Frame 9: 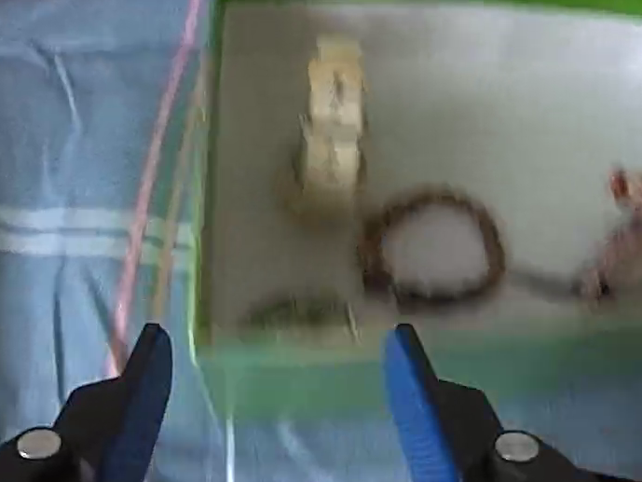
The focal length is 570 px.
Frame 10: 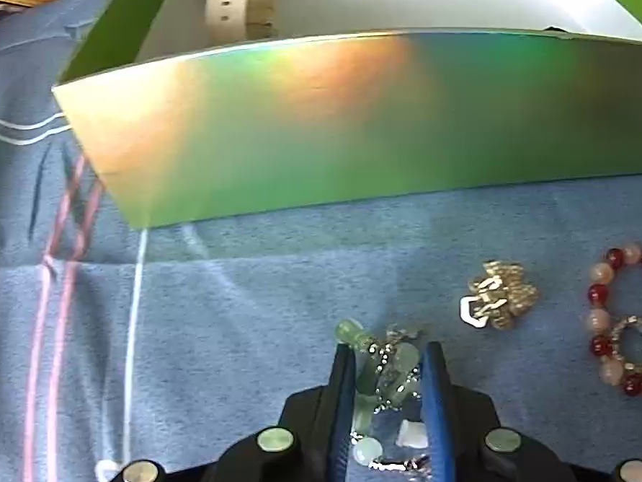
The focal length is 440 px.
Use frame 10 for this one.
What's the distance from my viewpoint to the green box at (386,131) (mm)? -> It's 141 millimetres away.
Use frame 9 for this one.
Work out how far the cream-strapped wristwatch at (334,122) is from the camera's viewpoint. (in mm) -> Maybe 207 millimetres.
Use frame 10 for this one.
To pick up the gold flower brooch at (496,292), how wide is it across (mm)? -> 20 millimetres, roughly.
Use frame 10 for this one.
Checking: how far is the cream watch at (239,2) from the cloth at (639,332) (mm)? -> I get 214 millimetres.
